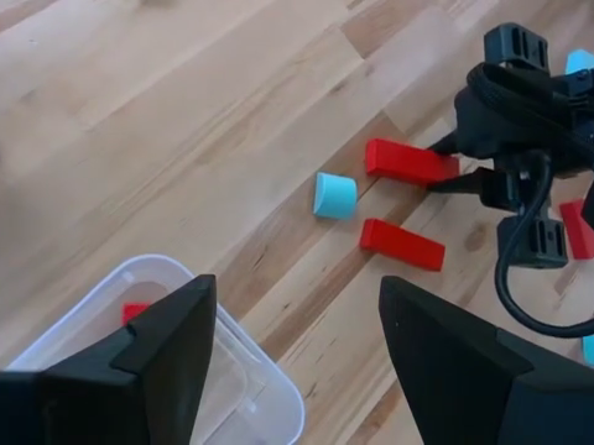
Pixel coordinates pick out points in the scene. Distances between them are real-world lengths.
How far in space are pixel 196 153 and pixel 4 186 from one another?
0.130 m

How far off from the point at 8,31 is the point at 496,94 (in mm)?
325

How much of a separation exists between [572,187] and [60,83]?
19.71 inches

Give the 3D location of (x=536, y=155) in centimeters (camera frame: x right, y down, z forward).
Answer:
(15.4, -4.4, 27.0)

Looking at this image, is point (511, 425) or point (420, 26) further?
point (420, 26)

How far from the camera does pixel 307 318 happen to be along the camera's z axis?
12.53 inches

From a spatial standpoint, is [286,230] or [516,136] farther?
[286,230]

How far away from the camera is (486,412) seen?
68mm

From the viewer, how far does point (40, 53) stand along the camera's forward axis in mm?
269

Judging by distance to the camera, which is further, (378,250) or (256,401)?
(378,250)

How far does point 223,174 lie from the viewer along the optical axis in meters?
0.308

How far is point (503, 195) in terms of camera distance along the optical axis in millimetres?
290

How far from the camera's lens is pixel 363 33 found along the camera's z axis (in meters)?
0.375

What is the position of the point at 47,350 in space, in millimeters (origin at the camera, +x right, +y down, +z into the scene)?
(-163, 84, 248)

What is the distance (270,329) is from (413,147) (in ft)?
0.655

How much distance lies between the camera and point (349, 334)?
13.00 inches

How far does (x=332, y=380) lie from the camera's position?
1.048 ft
